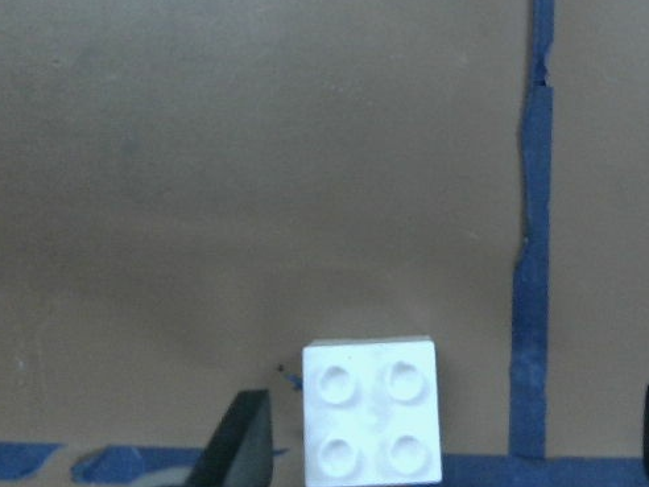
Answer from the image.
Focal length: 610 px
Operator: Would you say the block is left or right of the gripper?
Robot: Left.
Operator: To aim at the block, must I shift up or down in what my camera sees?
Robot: Up.
